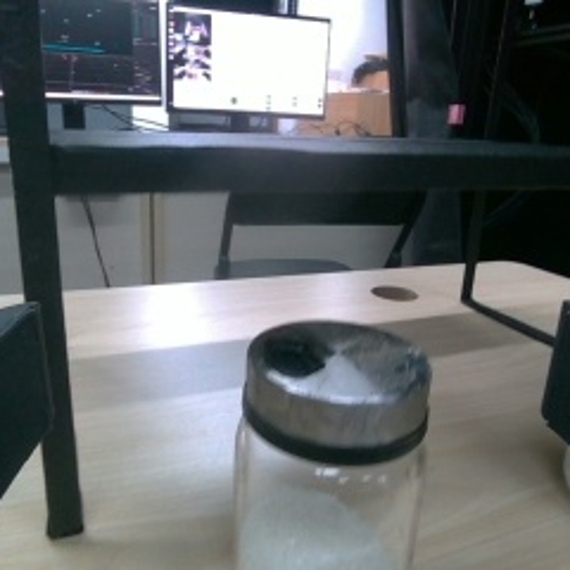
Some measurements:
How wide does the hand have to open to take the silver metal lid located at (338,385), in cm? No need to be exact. 6 cm.
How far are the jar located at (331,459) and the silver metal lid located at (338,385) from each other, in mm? 22 mm.
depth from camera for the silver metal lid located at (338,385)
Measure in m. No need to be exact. 0.15 m.
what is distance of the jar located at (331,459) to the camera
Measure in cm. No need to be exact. 15 cm.
